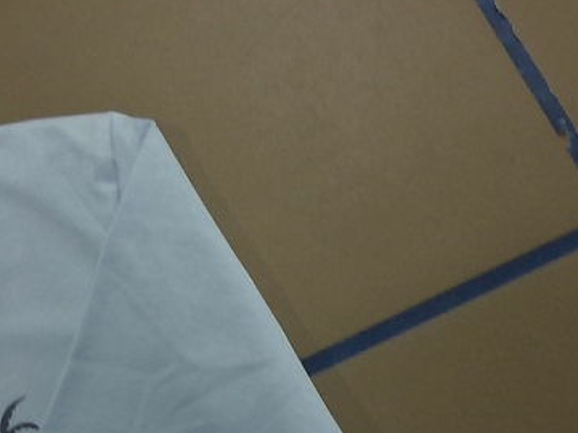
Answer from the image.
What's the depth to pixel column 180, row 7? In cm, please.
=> I'd estimate 44.7 centimeters.
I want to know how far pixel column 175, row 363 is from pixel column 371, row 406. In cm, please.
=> Approximately 10.1 centimeters.
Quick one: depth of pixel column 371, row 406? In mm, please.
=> It's 360 millimeters away.
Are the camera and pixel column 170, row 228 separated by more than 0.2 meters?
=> Yes.
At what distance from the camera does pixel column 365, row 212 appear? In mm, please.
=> 393 millimeters or so.
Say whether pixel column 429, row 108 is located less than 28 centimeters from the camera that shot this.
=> No.
